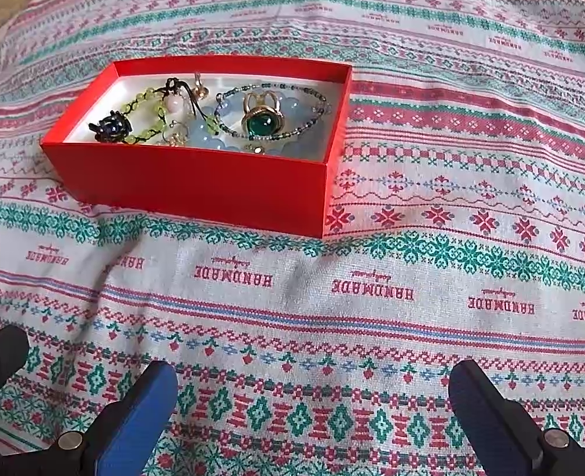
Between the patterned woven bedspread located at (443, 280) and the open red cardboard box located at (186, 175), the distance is 5.7 in.
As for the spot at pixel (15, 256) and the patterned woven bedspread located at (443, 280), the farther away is the spot at pixel (15, 256).
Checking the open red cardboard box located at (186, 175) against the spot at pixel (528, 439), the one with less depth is the spot at pixel (528, 439).
